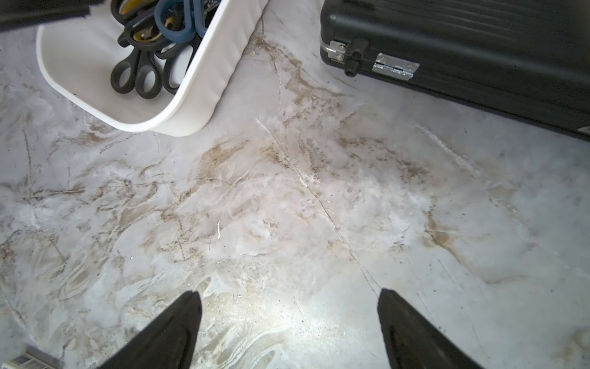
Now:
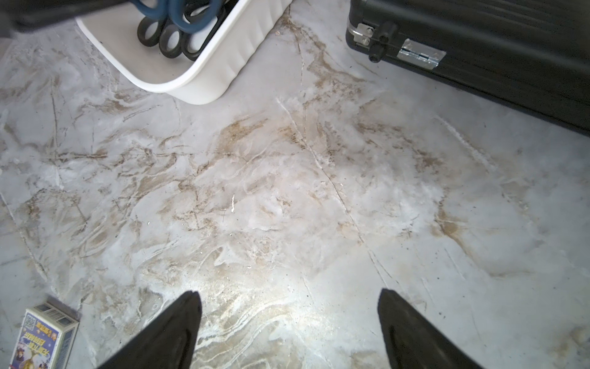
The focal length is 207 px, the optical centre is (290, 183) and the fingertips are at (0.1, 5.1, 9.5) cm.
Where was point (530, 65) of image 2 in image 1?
[501, 73]
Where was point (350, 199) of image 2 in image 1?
[338, 215]
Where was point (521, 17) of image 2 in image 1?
[487, 27]
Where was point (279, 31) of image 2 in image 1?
[254, 51]
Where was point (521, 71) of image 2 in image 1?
[493, 78]
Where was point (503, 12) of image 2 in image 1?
[470, 22]
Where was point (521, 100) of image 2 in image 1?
[498, 104]
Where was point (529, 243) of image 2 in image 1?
[521, 247]
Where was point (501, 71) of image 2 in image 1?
[474, 79]
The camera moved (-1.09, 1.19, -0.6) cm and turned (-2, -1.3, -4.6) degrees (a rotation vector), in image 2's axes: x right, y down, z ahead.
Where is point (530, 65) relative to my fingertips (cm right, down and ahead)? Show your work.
In image 1: (501, 73)
Lens distortion: small
Without the rotation = (501, 73) rotated by (2, 1.3, 4.6) degrees = (524, 79)
Shift in y = 79 - 65 = 14 px
Pixels from centre = 79 - 183 = -104 px
Depth = (focal length * move down - pixels from centre * move ahead) / shift = (207 * 1.19 - (-104) * (-0.6)) / 14 = (246.33 - 62.4) / 14 = 183.93 / 14 = 13.1 cm
Right of the camera ≈ 15.3 cm
Down from the camera ≈ -7.0 cm
From the fingertips = (right, down, depth) - fingertips = (15.3, -7.0, 13.1) - (0.1, 5.1, 9.5) = (15.2, -12.1, 3.6) cm
Between the fingers? no
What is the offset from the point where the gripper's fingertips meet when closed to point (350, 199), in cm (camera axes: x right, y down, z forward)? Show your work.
In image 1: (338, 215)
Lens distortion: small
Without the rotation = (338, 215) rotated by (2, 1.3, 4.6) degrees = (340, 212)
Shift in y = 212 - 199 = 13 px
Pixels from centre = 212 - 183 = 29 px
Depth = (focal length * move down - pixels from centre * move ahead) / shift = (207 * 1.19 - 29 * (-0.6)) / 13 = (246.33 - (-17.4)) / 13 = 263.73 / 13 = 20.3 cm
Right of the camera ≈ 5.8 cm
Down from the camera ≈ 1.4 cm
From the fingertips = (right, down, depth) - fingertips = (5.8, 1.4, 20.3) - (0.1, 5.1, 9.5) = (5.7, -3.7, 10.8) cm
Between the fingers? no
